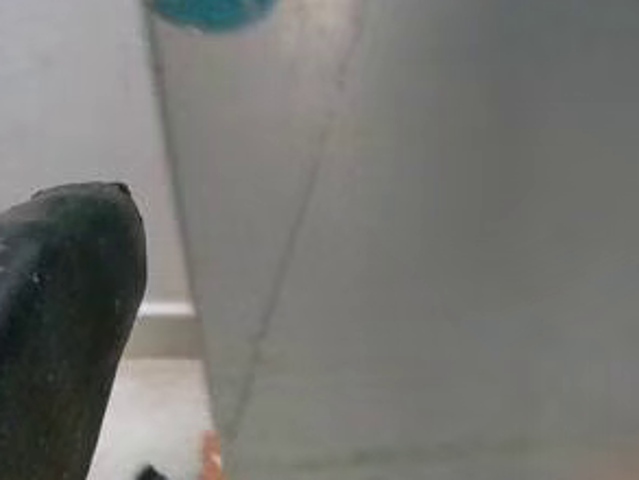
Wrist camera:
Is the distance from the camera to the surface at (x=288, y=62) greater than the distance to the surface at (x=86, y=206)?
Yes.

Is the distance from the camera to the surface at (x=51, y=265) greater than the distance to the surface at (x=225, y=330)?
No.

Is the distance from the camera to the surface at (x=59, y=201) greater than the distance to the surface at (x=356, y=123)?
No.

Report the depth value at the surface at (x=223, y=225). In inches, please.
22.6 in.

Quick check: how far is the surface at (x=86, y=206) from the surface at (x=225, y=330) (inches)?
21.2 in.

How far is it from the surface at (x=356, y=123) over to the surface at (x=51, y=265) (inches)?
18.4 in.

